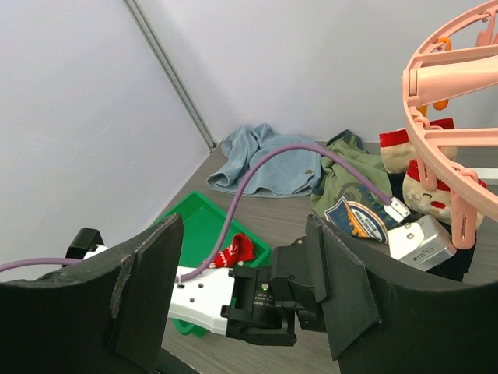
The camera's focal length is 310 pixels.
> From the wrist camera's view, on which side of the gripper, right or left, could another object sit while sharing the sock @ 397,148's side?
right
> Turning the image 90 degrees clockwise, in which half would the orange-pink clip @ 464,213 land, top or bottom?
bottom
> Splitting the image down the middle and listing items per half, on which half's list, left or right, does the orange-pink clip @ 464,213 appear?
right
> Which border of the image, right or left, is farther from the sock @ 397,148?
left
